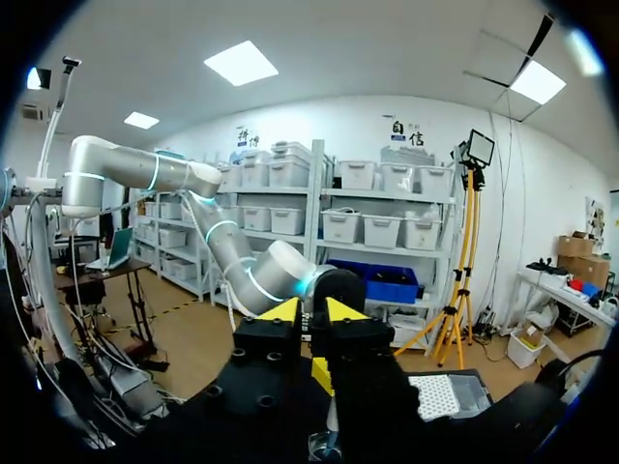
Question: Find the distance between the spot at pixel (x=158, y=232) and the camera. Use meters. Reply in plain English.
Answer: It's about 2.48 m away.

Question: Find the distance between the spot at pixel (x=141, y=211) and the camera. Use meters. Reply in plain English.
Answer: It's about 2.73 m away.

Question: Find the distance between the spot at pixel (x=254, y=291) and the camera. Use meters. Reply in plain English.
Answer: It's about 0.38 m away.

Question: Find the distance between the spot at pixel (x=397, y=349) and the camera. Use meters. Reply in plain English.
Answer: It's about 1.47 m away.

